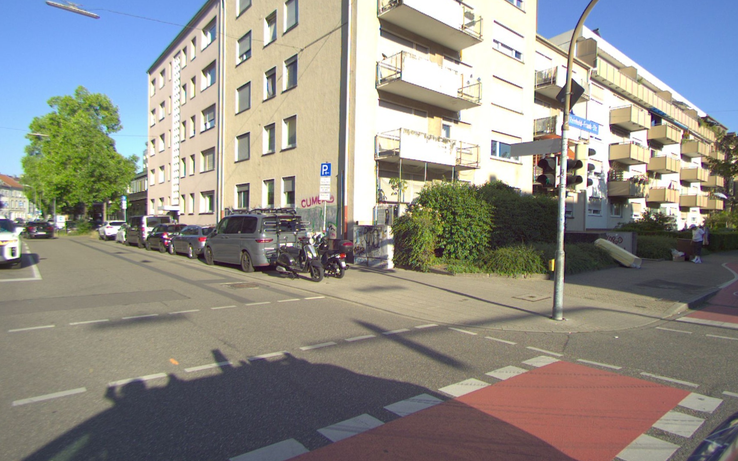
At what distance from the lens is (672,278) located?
12337 mm

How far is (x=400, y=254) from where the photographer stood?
14.3 meters

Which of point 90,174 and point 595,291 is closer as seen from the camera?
point 595,291

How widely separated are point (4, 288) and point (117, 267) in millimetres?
4643

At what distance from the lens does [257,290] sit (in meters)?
9.88

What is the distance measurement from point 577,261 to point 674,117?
38863 millimetres

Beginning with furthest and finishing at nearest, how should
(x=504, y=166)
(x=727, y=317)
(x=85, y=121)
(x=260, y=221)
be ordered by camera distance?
(x=85, y=121), (x=504, y=166), (x=260, y=221), (x=727, y=317)

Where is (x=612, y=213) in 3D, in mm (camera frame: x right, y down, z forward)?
(18921, -1285, 32824)

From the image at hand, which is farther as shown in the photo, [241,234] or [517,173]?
[517,173]

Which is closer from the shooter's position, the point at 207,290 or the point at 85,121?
the point at 207,290

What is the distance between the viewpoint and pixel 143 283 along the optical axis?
10782 mm

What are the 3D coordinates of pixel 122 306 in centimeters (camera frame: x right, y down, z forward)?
(-446, 132, 780)

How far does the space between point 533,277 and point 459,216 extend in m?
3.06

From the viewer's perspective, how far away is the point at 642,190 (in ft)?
107

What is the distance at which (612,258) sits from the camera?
15.3 metres

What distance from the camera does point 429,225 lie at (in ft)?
44.6

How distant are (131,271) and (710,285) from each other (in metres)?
16.6

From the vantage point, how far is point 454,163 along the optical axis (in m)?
18.2

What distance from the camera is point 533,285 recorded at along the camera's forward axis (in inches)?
430

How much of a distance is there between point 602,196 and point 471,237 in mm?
22905

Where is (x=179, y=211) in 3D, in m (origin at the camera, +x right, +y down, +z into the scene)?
(-14.87, -1.45, 33.70)

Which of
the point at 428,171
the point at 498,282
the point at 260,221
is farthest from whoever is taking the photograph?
the point at 428,171

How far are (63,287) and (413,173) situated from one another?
12.9 meters
